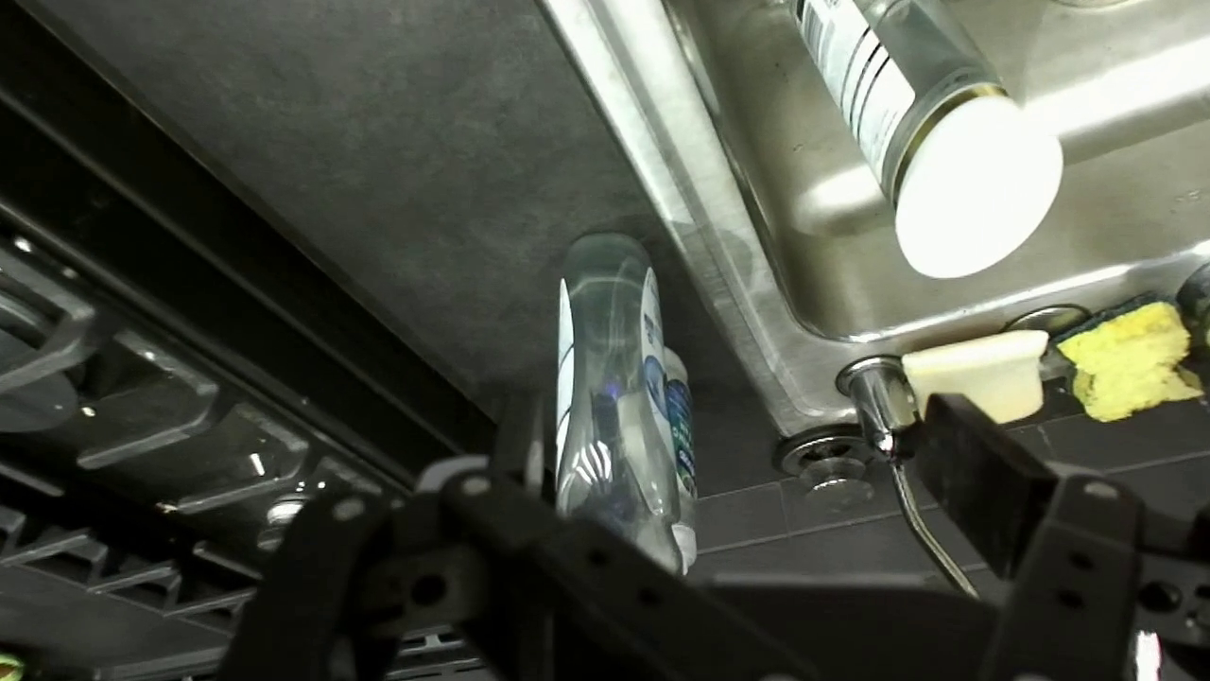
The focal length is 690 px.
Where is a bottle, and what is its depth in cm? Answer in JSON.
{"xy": [615, 479], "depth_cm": 29.1}
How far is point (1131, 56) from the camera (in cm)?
42.2
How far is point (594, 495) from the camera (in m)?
0.290
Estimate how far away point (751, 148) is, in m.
0.424
